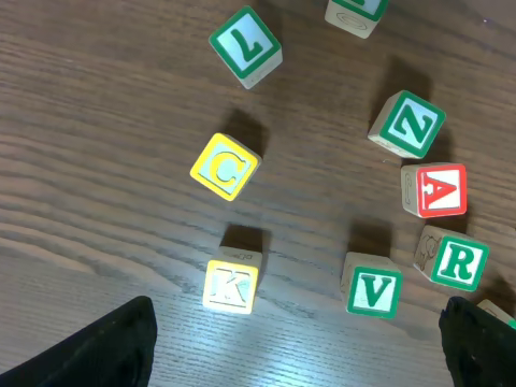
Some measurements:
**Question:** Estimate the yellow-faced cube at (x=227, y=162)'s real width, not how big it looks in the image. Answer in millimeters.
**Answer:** 30 millimeters

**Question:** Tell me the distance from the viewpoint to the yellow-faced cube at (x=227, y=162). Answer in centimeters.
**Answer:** 19.9 centimeters

